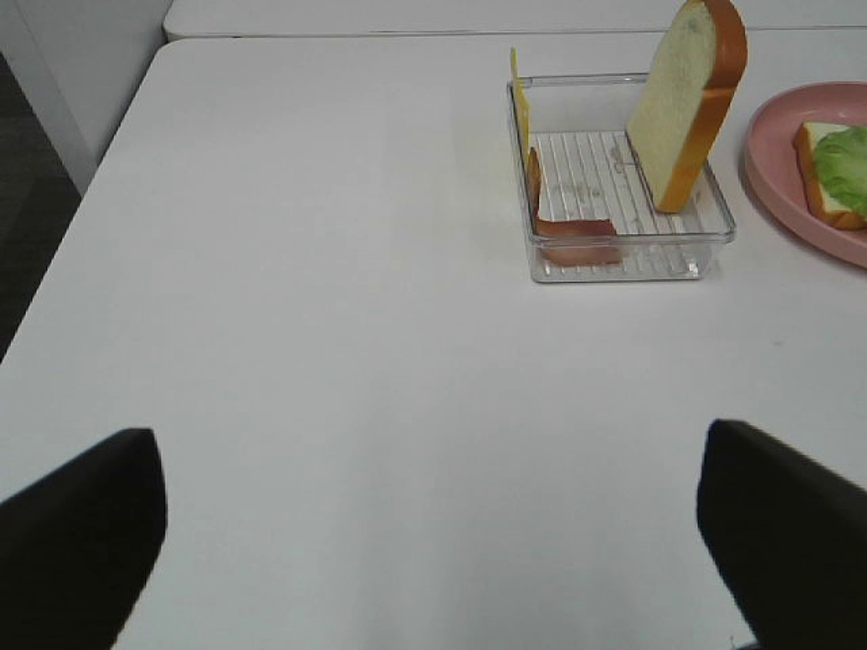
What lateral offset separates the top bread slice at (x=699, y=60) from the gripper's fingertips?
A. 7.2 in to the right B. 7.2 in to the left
A
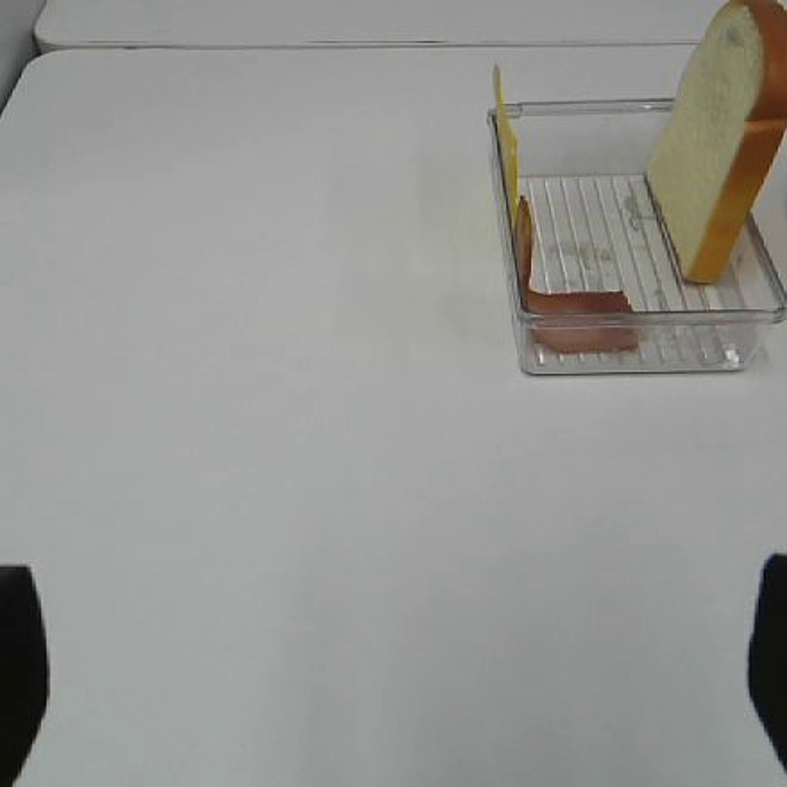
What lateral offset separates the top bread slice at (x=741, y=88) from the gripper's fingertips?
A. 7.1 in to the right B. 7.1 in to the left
A
